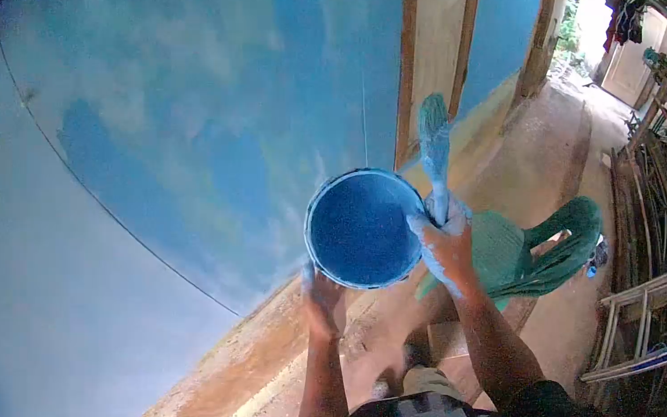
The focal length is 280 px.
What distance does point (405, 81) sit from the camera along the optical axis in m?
0.663

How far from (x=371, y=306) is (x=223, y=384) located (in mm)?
926

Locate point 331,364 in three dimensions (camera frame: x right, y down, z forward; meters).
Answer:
(-0.009, 0.255, 0.404)

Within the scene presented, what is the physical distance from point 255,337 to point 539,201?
1.907 metres

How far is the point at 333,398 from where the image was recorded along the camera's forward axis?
1.252 ft

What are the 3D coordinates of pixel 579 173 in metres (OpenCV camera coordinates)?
(2.218, -0.361, 1.764)

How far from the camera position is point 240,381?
0.949 m

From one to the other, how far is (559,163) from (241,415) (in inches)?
120.96

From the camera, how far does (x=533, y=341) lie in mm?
1256

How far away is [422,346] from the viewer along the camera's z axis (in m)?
1.266

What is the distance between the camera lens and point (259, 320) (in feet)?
2.650

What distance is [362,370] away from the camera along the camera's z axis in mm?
1268

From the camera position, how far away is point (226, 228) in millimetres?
514

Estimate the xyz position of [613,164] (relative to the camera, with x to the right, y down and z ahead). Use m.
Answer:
(2.830, -0.516, 1.689)

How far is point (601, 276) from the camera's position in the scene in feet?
3.812
